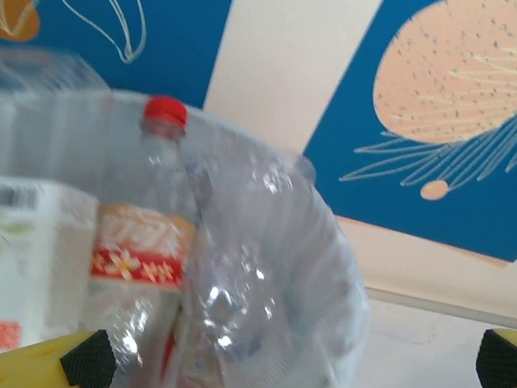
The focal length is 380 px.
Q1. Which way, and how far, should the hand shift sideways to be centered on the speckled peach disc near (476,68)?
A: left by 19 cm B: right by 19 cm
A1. B: right by 19 cm

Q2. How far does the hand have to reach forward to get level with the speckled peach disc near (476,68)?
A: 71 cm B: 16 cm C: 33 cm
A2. C: 33 cm

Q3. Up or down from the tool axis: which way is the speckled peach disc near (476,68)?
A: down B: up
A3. B: up

